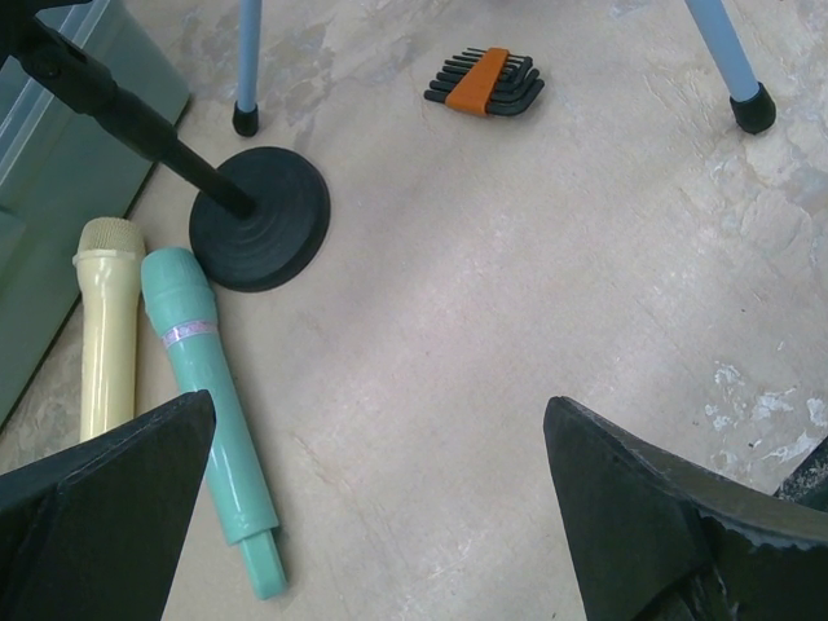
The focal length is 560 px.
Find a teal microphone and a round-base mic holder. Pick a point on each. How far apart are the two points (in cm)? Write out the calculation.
Teal microphone: at (179, 298), depth ≈ 37.0 cm
Round-base mic holder: at (255, 249), depth ≈ 38.8 cm
Gap in the image plane ≈ 5.8 cm
Depth gap = 38.8 - 37.0 = 1.8 cm
Distance = sqrt(gap in the image plane^2 + depth gap^2) = sqrt(5.8^2 + 1.8^2) = 6.1 cm
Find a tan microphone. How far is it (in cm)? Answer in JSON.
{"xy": [110, 252], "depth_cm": 39.1}
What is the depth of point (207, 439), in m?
0.143
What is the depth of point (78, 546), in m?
0.086
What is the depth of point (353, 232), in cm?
38.7
